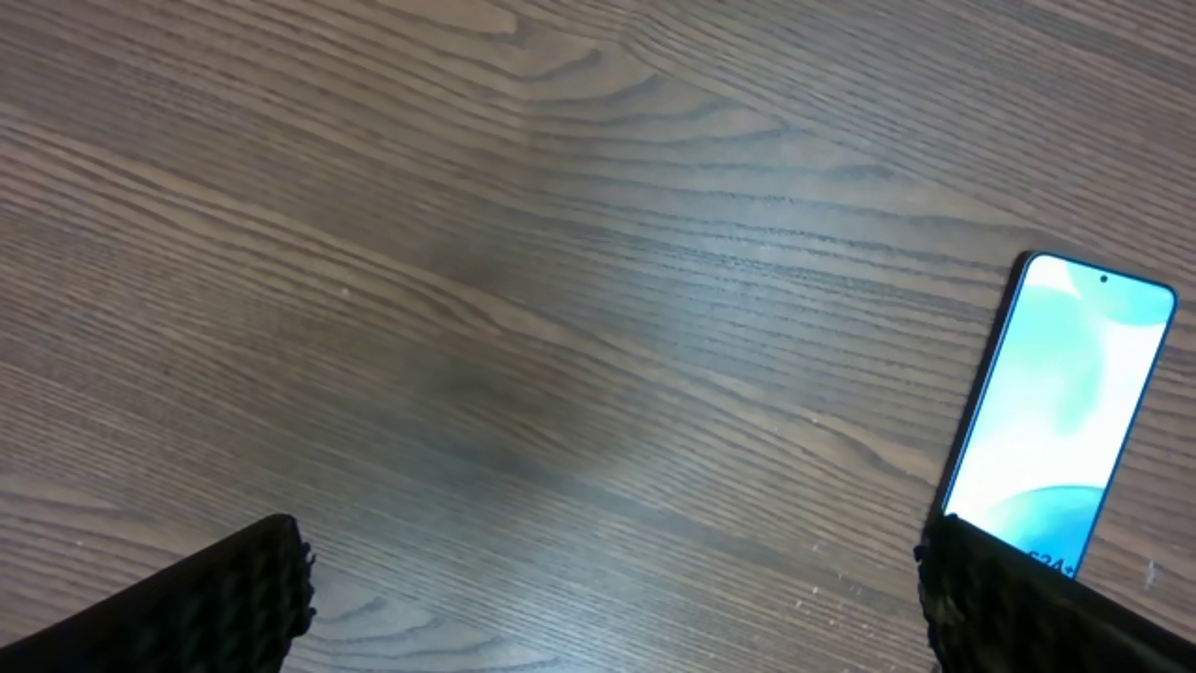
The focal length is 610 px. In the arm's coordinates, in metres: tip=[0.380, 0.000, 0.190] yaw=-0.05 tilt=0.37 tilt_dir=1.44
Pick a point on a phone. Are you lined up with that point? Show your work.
Phone: at (1081, 328)
Going straight down, the gripper lands at: (583, 372)
Error right in the picture ≈ 0.234 m
Error up in the picture ≈ 0.024 m
Picture right, in the arm's axes = (cos(yaw), sin(yaw)) = (cos(-0.05), sin(-0.05)) = (0.999, -0.050)
Picture up, in the arm's axes = (-sin(yaw), cos(yaw)) = (0.050, 0.999)
Move = error right · picture right + error up · picture up = 0.234 · (0.999, -0.050) + 0.024 · (0.050, 0.999) = (0.235, 0.012) m
Goal = tip + move = (0.380, 0.000) + (0.235, 0.012) = (0.615, 0.012) m
Length of the move = √(0.235² + 0.012²) = 0.235 m
Lined up (within 0.02 m)? 0.235 ≥ 0.02, so no
